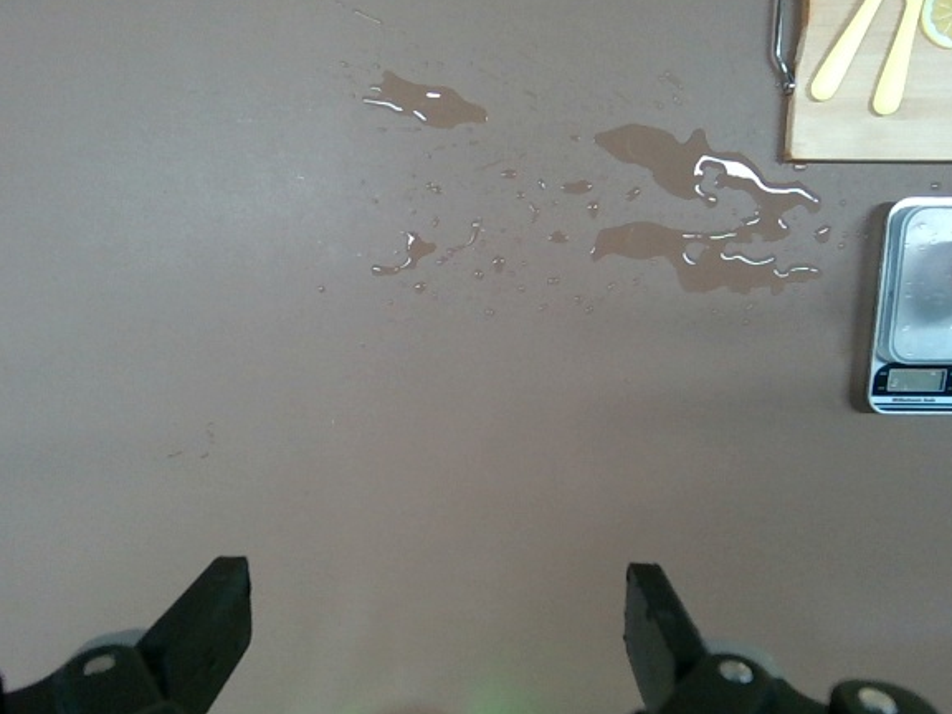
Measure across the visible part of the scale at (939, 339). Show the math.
Actual size ≈ 20.3 cm
Edge pixels: (935, 197), (935, 412)
Size in the image = 412 - 197 = 215 px
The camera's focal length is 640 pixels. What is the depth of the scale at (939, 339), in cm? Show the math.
Depth = focal length * actual size / size in the image = 640 * 20.3 / 215 = 60.4 cm
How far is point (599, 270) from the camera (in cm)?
61.3
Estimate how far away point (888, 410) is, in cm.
61.2
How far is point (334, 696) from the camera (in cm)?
70.3
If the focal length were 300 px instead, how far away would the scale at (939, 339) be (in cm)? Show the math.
Depth = focal length * actual size / size in the image = 300 * 20.3 / 215 = 28.3 cm
